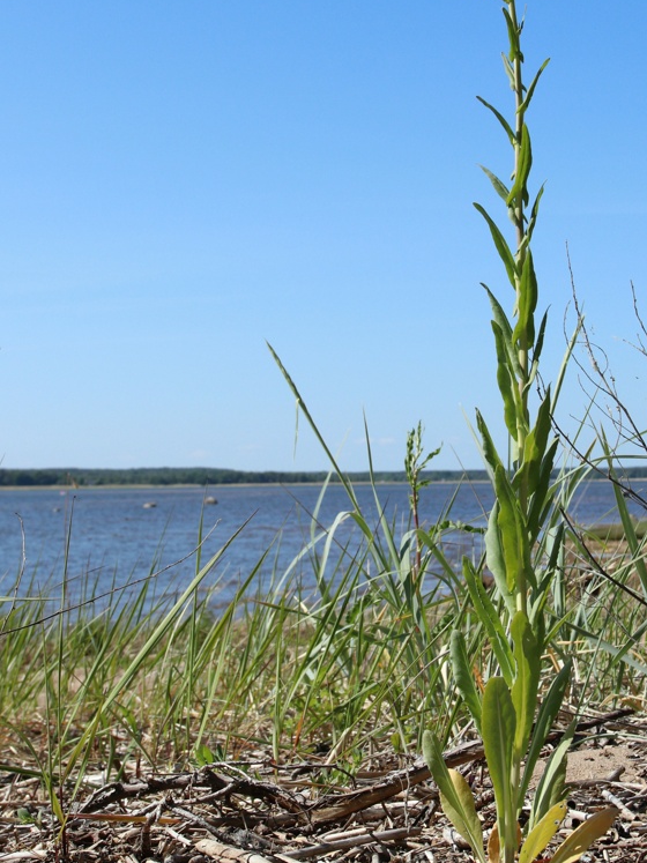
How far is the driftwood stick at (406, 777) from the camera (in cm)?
92.0
